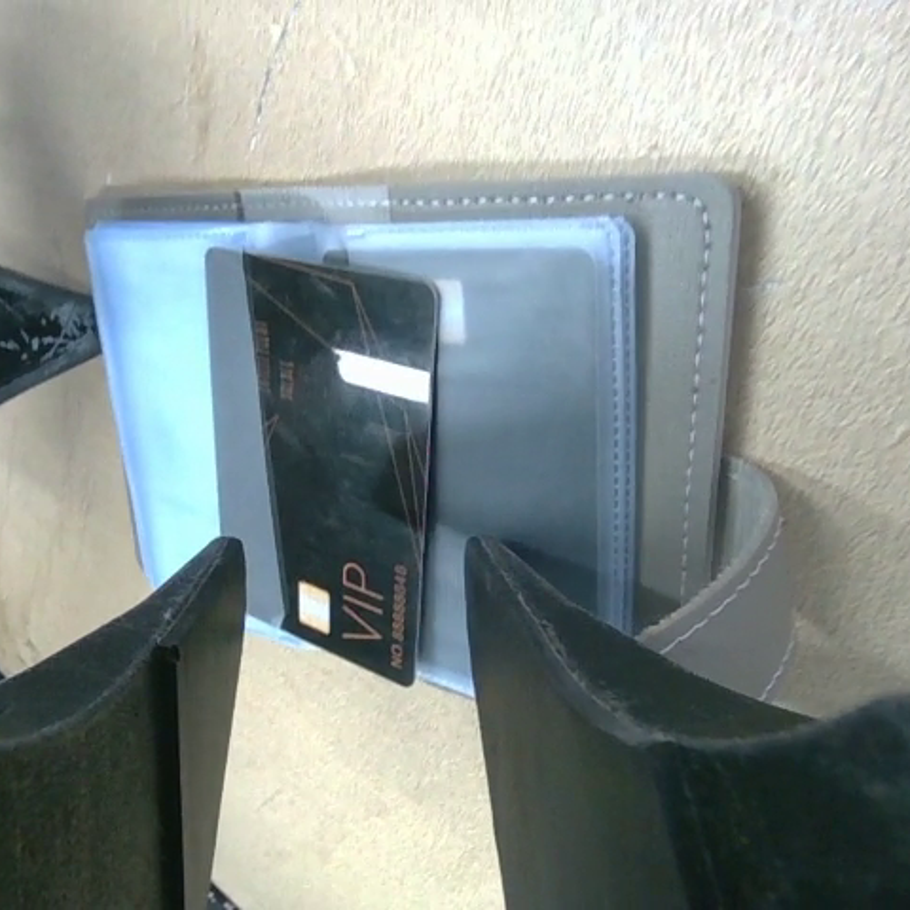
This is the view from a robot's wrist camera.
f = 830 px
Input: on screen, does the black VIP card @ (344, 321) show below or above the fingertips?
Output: Above.
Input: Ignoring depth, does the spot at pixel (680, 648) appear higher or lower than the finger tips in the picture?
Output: Lower.
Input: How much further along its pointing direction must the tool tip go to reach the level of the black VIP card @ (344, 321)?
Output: 3.3 centimeters.
